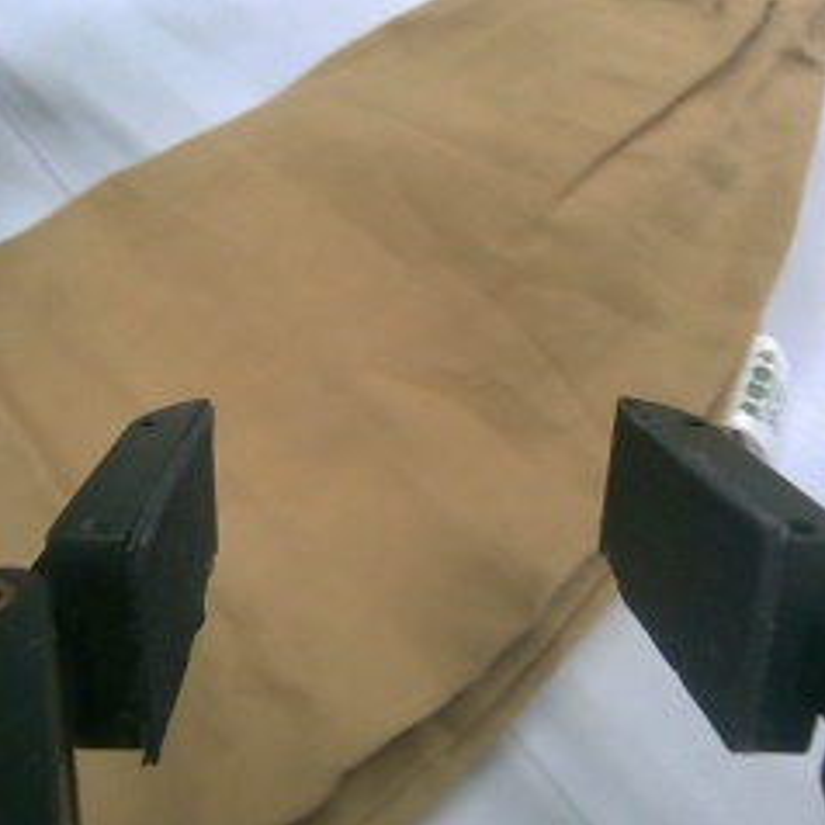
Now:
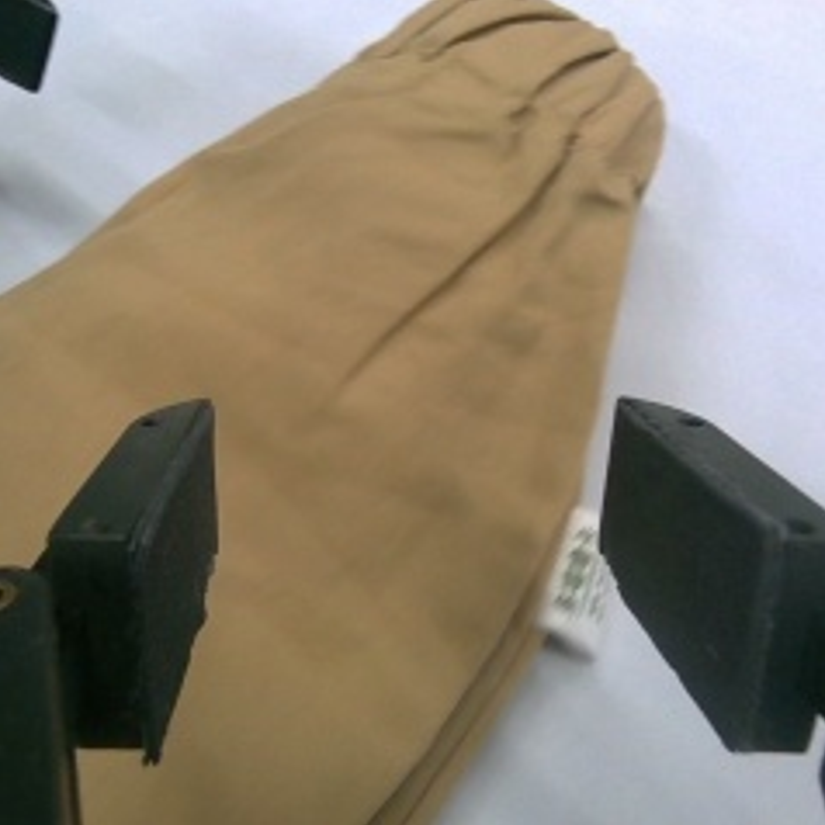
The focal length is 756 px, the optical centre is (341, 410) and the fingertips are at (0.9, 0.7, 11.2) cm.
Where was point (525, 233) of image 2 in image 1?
[725, 84]
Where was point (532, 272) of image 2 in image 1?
[733, 118]
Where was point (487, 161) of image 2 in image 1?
[690, 19]
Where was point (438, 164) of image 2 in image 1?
[645, 21]
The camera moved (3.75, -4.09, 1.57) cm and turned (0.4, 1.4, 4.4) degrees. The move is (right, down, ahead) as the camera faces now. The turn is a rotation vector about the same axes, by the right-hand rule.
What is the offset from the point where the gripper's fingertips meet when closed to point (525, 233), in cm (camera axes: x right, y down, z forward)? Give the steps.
Same point in image 1: (725, 84)
Lens distortion: small
With the camera's turn undone = (725, 84) rotated by (-0.4, -1.4, -4.4) degrees = (676, 67)
Parallax in y = 67 - 233 = -166 px
Pixels from centre = 67 - 410 = -343 px
Depth = (focal length * move down - pixels from centre * move ahead) / parallax = (756 * (-4.09) - (-343) * 1.57) / (-166) = (-3092.04 - (-538.51)) / (-166) = -2553.53 / (-166) = 15.4 cm
Right of the camera = (x - centre x) * depth / focal length = (525 - 341) * 15.4 / 756 = 3.7 cm
Down from the camera = (y - centre y) * depth / focal length = (233 - 410) * 15.4 / 756 = -3.6 cm
Offset = (right, down, depth) - fingertips = (3.7, -3.6, 15.4) - (0.9, 0.7, 11.2) = (2.8, -4.3, 4.2) cm
Between the fingers? no
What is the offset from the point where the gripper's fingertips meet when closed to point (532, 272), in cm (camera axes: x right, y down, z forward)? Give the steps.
Same point in image 1: (733, 118)
Lens distortion: small
With the camera's turn undone = (733, 118) rotated by (-0.4, -1.4, -4.4) degrees = (686, 99)
Parallax in y = 99 - 272 = -173 px
Pixels from centre = 99 - 410 = -311 px
Depth = (focal length * move down - pixels from centre * move ahead) / parallax = (756 * (-4.09) - (-311) * 1.57) / (-173) = (-3092.04 - (-488.27)) / (-173) = -2603.77 / (-173) = 15.1 cm
Right of the camera = (x - centre x) * depth / focal length = (532 - 341) * 15.1 / 756 = 3.8 cm
Down from the camera = (y - centre y) * depth / focal length = (272 - 410) * 15.1 / 756 = -2.8 cm
Offset = (right, down, depth) - fingertips = (3.8, -2.8, 15.1) - (0.9, 0.7, 11.2) = (2.9, -3.5, 3.9) cm
Between the fingers? no
